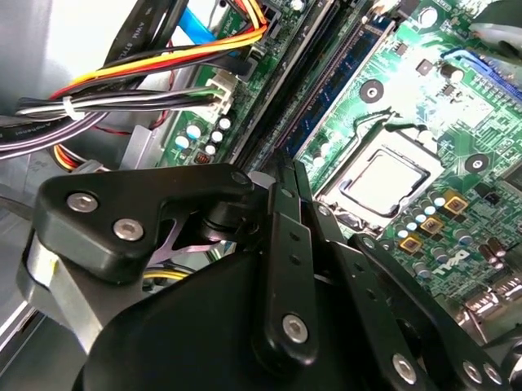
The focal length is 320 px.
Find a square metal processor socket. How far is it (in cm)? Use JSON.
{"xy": [388, 170], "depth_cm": 18.2}
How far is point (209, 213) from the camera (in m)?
0.11
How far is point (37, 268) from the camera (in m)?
0.08
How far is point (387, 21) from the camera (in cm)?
13.6
